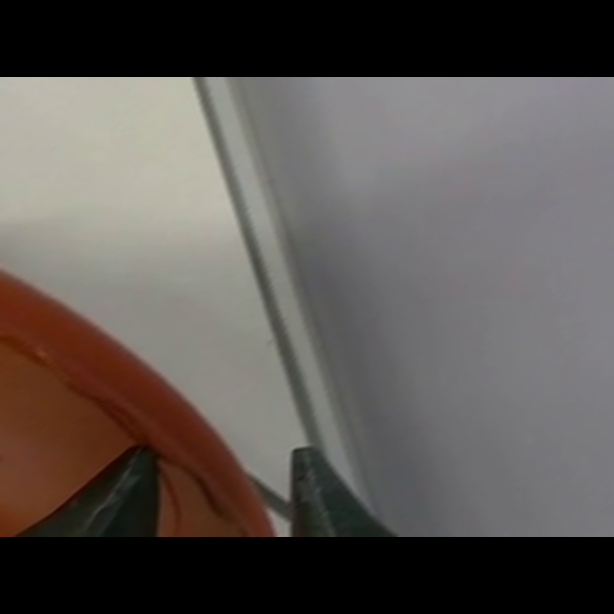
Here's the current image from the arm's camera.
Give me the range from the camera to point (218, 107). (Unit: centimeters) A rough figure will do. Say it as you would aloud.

Thirty-four centimetres

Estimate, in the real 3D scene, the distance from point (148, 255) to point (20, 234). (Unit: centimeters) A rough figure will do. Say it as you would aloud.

Five centimetres

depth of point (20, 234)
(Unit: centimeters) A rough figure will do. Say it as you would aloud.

Twenty-nine centimetres

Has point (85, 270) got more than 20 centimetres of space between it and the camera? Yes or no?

Yes

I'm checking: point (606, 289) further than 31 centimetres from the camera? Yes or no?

No

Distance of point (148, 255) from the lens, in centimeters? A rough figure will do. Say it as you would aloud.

Thirty-one centimetres

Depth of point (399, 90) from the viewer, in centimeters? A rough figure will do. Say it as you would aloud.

Twenty-nine centimetres

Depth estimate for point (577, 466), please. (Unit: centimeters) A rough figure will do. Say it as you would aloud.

Twenty-seven centimetres

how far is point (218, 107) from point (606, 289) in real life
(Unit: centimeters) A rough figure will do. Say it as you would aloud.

Eighteen centimetres

